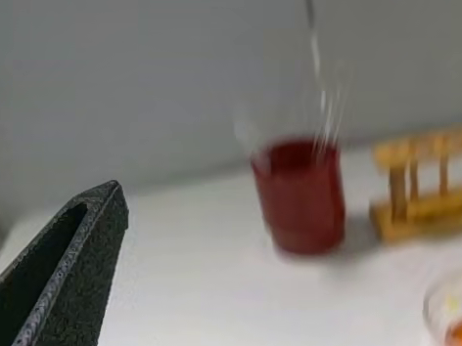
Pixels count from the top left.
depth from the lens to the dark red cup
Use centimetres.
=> 56.3 centimetres
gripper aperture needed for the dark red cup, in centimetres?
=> 7.3 centimetres
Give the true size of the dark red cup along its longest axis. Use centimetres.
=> 10.9 centimetres
